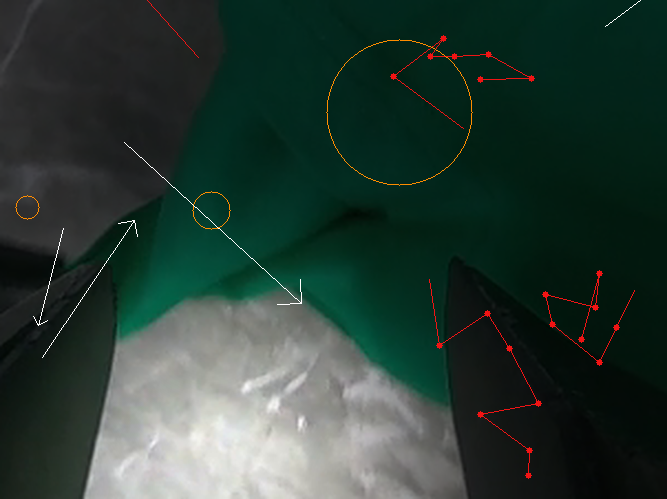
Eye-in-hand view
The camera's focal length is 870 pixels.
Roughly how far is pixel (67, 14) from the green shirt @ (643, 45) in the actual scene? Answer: 6.4 in.
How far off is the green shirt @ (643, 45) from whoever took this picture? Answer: 6.1 in.
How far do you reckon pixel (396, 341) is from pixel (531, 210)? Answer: 1.9 in.
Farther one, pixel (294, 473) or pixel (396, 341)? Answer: Pixel (294, 473).
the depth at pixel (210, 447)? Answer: 12.1 in.
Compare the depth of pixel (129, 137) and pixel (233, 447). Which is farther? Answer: Pixel (233, 447).
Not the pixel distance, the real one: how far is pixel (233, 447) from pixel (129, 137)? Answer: 4.5 in.
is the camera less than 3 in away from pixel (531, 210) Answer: Nope.
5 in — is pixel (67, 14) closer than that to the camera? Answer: Nope.
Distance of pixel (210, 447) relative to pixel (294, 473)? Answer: 1.4 in.
